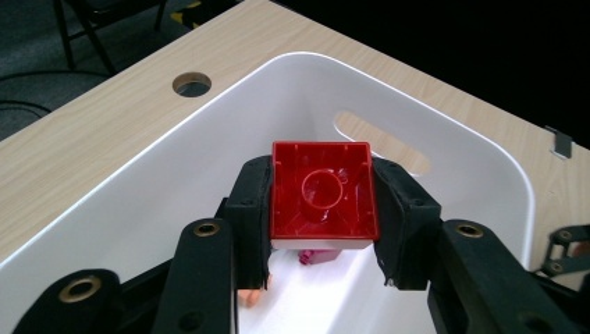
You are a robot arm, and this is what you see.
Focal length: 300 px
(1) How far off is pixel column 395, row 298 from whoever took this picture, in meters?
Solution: The depth is 0.26 m.
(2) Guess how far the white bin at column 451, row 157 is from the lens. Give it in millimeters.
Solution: The depth is 209 mm.
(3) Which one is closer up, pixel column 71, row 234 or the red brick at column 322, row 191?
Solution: I'd say the red brick at column 322, row 191.
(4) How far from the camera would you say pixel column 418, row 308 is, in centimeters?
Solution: 22 cm, roughly.
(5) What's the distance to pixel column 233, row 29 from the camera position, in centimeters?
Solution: Its depth is about 47 cm.
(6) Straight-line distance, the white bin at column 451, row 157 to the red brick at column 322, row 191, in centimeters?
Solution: The distance is about 15 cm.
